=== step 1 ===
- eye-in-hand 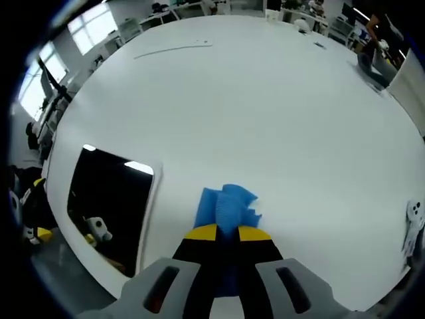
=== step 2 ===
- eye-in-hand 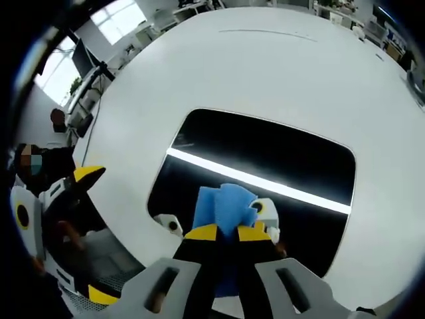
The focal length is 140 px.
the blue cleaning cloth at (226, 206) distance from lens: 0.108 meters.
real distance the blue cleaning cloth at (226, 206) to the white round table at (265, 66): 0.233 meters.
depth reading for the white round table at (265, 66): 0.194 meters.
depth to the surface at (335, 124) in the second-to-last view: 0.165 meters.
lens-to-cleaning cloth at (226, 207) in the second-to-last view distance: 0.107 meters.
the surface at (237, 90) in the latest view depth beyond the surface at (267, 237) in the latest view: 0.108 meters.
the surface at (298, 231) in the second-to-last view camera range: 0.122 meters.
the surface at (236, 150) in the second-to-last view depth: 0.161 meters.
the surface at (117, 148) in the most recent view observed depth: 0.224 meters.
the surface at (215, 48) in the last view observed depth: 0.253 meters.
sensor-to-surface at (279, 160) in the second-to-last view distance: 0.152 meters.
